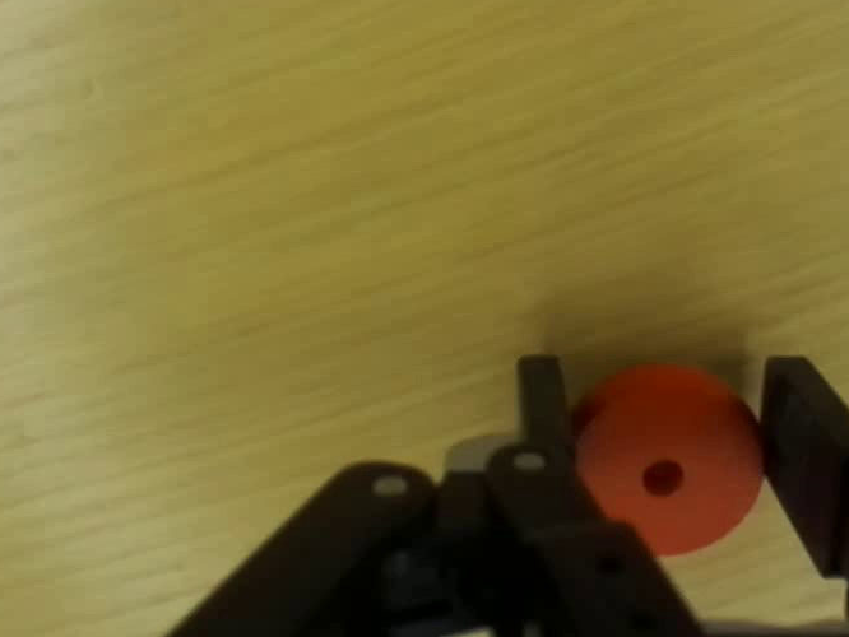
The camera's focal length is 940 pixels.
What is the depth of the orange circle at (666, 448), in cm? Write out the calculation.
Real span ≈ 3.6 cm
Opposite edges: (606, 381), (735, 526)
Apparent span = √((735 − 606)² + (526 − 381)²) = 194 px
Distance from the camera = focal length × real span / apparent span = 940 × 3.6 / 194 = 17.4 cm
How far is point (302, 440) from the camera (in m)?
0.180
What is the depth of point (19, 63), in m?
0.158
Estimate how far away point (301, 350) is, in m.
0.175
